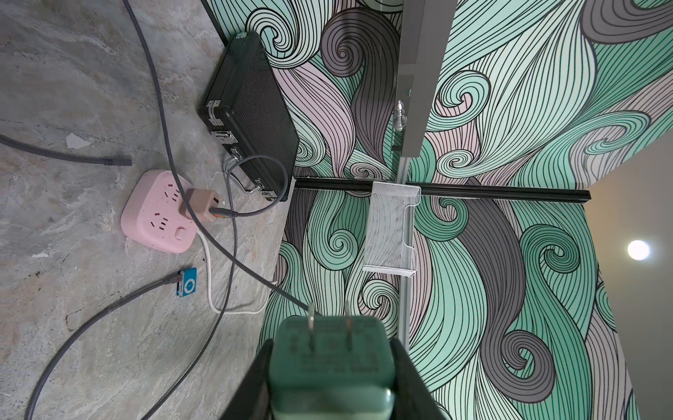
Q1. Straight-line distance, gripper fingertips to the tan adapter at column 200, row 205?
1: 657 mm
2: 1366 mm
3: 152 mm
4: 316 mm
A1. 4: 316 mm

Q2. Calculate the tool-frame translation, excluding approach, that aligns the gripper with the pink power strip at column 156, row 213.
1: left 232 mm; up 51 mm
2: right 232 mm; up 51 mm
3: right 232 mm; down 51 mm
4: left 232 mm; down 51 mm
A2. 4: left 232 mm; down 51 mm

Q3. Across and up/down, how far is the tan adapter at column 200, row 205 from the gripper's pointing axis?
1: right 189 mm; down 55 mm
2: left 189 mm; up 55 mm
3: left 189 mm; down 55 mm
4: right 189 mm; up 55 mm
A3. 3: left 189 mm; down 55 mm

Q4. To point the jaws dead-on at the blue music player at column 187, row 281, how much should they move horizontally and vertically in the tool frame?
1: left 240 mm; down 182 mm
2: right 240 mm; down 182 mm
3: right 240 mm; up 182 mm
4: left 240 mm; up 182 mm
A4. 1: left 240 mm; down 182 mm

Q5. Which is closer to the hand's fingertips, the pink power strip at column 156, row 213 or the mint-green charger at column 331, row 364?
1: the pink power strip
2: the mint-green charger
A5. 2: the mint-green charger

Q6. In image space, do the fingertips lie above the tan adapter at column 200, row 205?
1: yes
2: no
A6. 2: no

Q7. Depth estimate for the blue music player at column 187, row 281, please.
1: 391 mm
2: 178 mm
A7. 1: 391 mm

